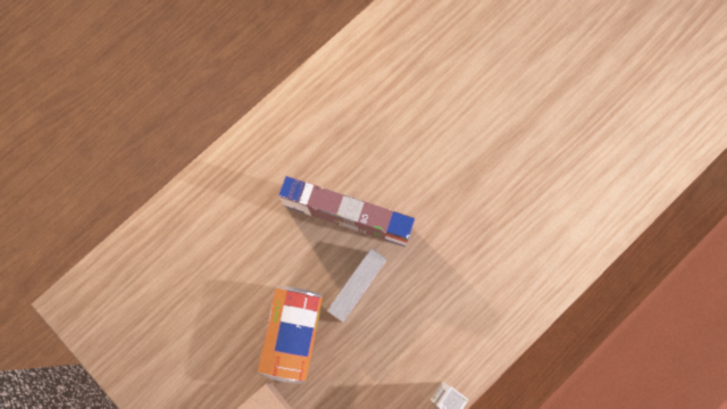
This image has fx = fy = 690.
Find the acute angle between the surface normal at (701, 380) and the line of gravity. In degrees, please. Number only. 90
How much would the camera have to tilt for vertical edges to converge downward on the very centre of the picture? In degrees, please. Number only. 11
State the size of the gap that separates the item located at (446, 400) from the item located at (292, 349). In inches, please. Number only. 7
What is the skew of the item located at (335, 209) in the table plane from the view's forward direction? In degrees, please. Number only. 69
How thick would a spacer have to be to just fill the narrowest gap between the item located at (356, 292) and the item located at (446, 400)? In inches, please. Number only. 6
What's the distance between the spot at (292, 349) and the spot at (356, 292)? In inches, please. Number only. 4
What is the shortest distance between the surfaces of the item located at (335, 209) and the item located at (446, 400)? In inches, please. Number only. 8
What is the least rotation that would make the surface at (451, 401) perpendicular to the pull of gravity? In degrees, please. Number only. 1
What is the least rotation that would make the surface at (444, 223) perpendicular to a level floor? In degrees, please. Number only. 90
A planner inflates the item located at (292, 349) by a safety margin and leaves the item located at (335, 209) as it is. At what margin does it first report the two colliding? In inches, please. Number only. 4
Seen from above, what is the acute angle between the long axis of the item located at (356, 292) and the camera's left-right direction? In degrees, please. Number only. 55
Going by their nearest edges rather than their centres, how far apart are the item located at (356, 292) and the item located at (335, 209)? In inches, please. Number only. 1
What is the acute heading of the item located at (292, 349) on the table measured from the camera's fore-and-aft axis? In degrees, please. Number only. 14
